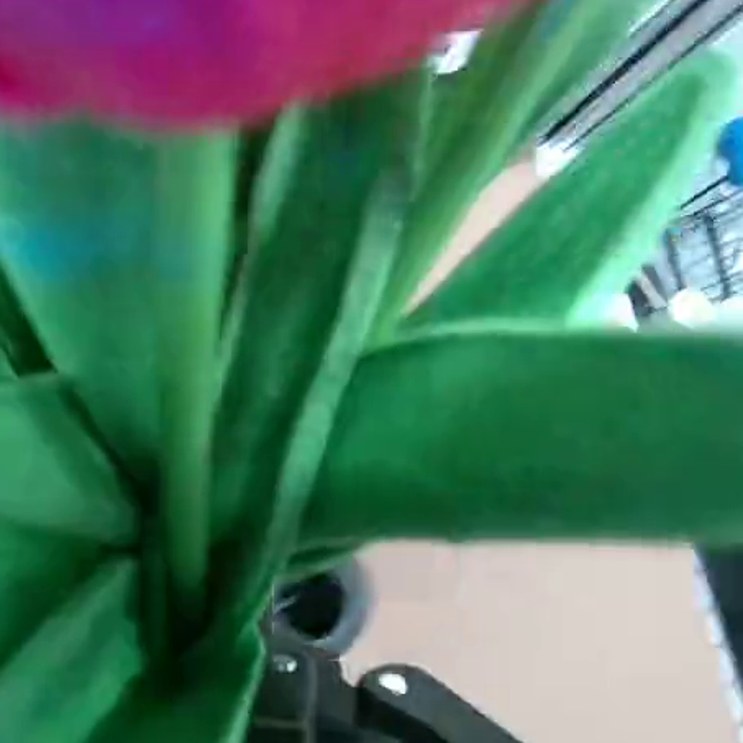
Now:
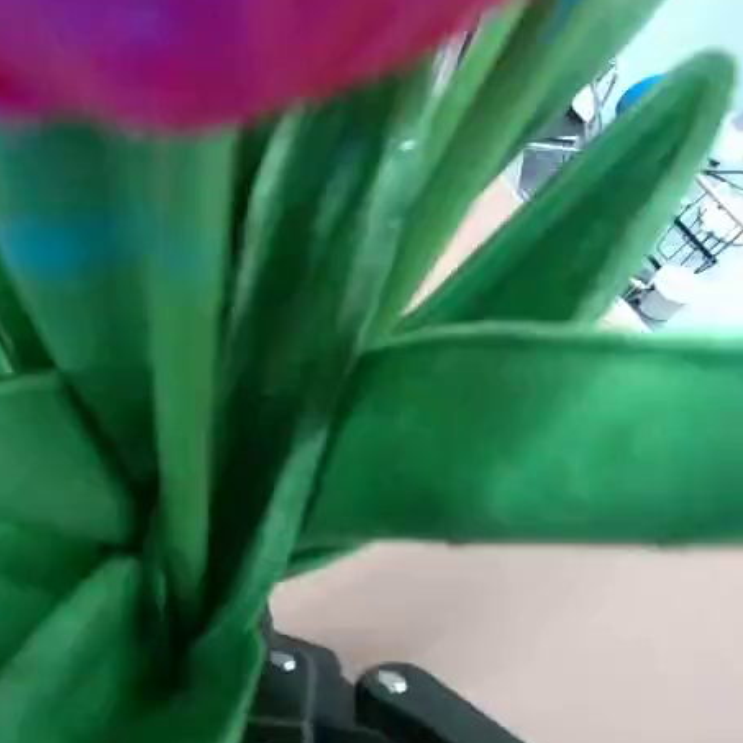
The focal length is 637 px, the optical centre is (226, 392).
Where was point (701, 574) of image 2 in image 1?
[603, 566]
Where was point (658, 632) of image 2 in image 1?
[560, 594]
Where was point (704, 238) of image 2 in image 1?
[732, 271]
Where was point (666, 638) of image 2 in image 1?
[563, 600]
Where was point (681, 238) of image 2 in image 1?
[713, 265]
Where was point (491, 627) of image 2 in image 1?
[453, 561]
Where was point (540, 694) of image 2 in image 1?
[469, 611]
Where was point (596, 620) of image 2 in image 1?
[523, 576]
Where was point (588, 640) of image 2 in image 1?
[512, 587]
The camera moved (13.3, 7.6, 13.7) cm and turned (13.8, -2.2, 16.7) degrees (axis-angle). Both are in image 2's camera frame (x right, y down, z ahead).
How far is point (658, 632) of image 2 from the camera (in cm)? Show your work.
In image 1: (560, 594)
Lens distortion: small
Without the rotation = (560, 594) rotated by (-13.8, 2.2, -16.7) degrees = (699, 658)
Shift in x = 699 - 658 = 41 px
Pixels from centre = 699 - 226 = 473 px
Depth = (focal length * move right - pixels from centre * move ahead) / shift = (637 * 13.3 - 473 * 13.7) / 41 = (8472.1 - 6480.1) / 41 = 1992 / 41 = 48.6 cm
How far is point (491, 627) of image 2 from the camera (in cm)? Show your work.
In image 1: (453, 561)
Lens distortion: small
Without the rotation = (453, 561) rotated by (-13.8, 2.2, -16.7) degrees = (569, 654)
Shift in x = 569 - 491 = 78 px
Pixels from centre = 569 - 226 = 343 px
Depth = (focal length * move right - pixels from centre * move ahead) / shift = (637 * 13.3 - 343 * 13.7) / 78 = (8472.1 - 4699.1) / 78 = 3773 / 78 = 48.4 cm
